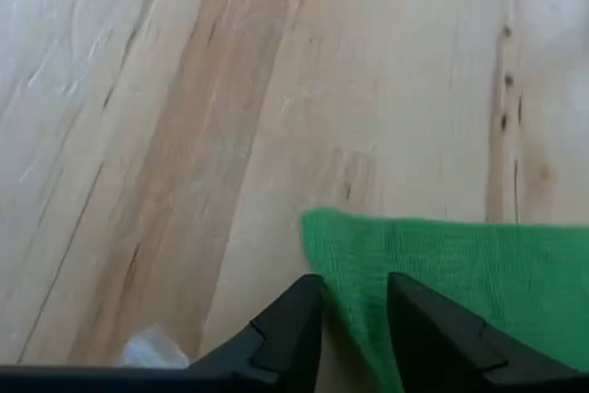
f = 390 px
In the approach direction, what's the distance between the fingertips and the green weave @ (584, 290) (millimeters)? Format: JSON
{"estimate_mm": 6}

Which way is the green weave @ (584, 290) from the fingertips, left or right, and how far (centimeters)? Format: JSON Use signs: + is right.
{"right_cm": 7.1}

